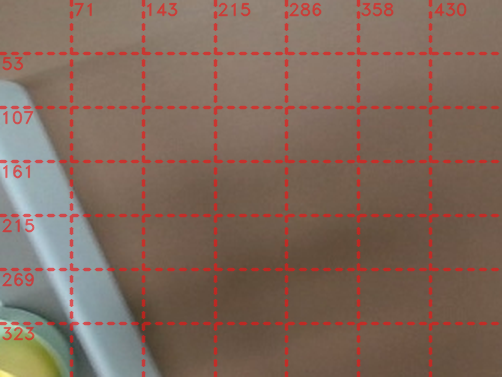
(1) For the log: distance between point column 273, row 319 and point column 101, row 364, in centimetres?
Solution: 15.1 cm
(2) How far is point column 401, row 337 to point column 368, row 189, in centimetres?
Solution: 13.2 cm
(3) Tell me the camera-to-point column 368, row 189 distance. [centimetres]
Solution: 48.5 cm
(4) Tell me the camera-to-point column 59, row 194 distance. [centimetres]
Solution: 47.1 cm
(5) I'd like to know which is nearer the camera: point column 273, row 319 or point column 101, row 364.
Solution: point column 101, row 364
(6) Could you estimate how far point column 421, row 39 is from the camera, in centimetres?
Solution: 45.7 cm
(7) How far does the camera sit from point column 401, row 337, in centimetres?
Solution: 51.3 cm
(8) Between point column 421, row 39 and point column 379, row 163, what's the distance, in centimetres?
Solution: 9.5 cm
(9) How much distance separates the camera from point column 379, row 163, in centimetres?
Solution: 47.9 cm
